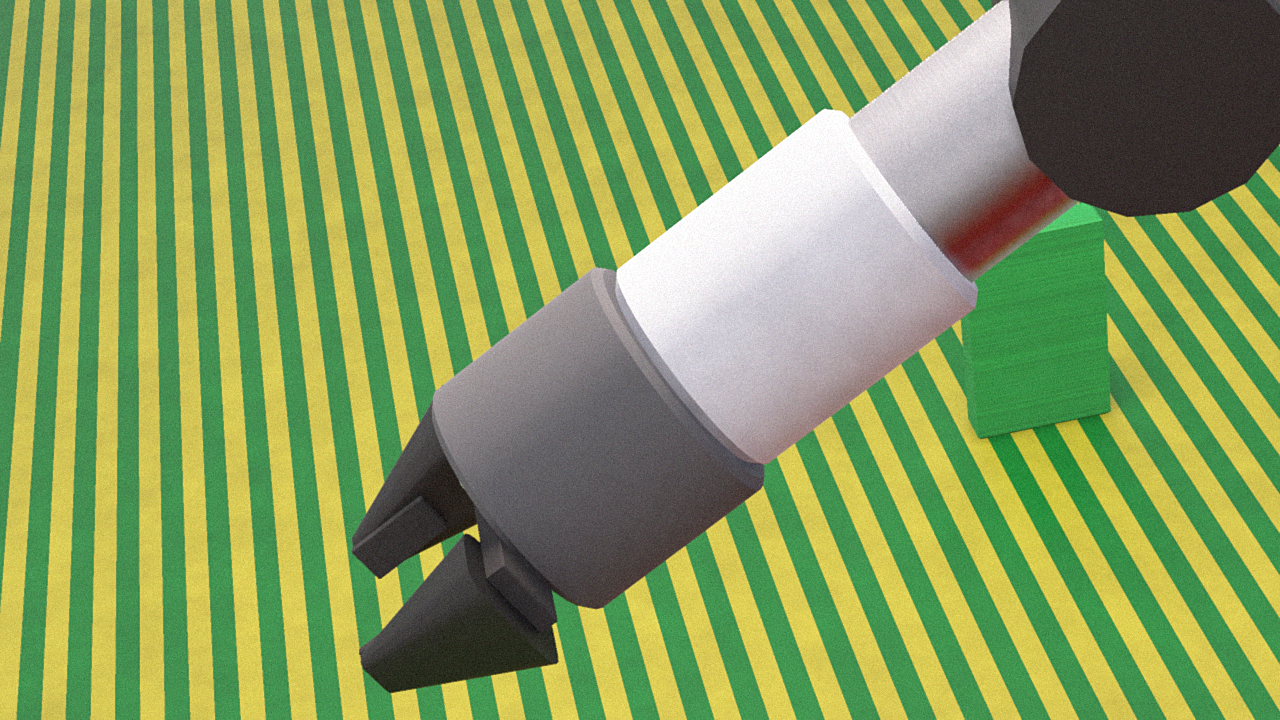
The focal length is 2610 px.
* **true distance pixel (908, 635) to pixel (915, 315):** 1.51 m
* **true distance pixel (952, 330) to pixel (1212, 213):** 0.33 m
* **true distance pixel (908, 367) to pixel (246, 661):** 0.69 m
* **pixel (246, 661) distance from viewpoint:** 2.21 m
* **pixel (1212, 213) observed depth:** 2.63 m
